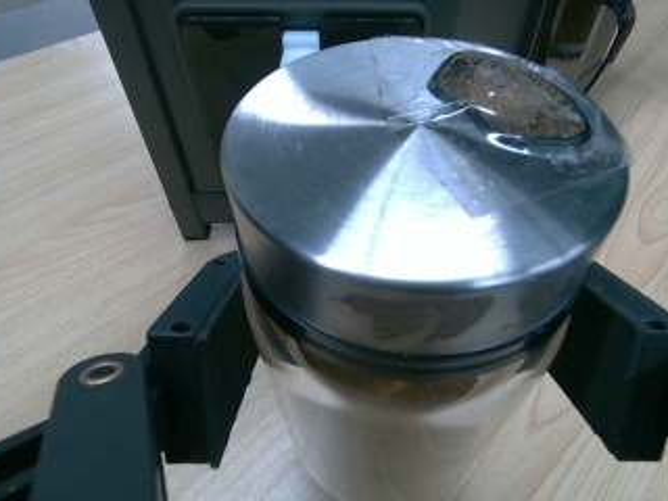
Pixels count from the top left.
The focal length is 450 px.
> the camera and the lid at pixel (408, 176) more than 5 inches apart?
nope
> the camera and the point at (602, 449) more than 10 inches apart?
nope
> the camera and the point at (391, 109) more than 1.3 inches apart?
yep
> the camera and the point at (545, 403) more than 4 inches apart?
yep
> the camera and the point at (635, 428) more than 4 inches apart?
nope
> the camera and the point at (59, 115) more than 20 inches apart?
nope
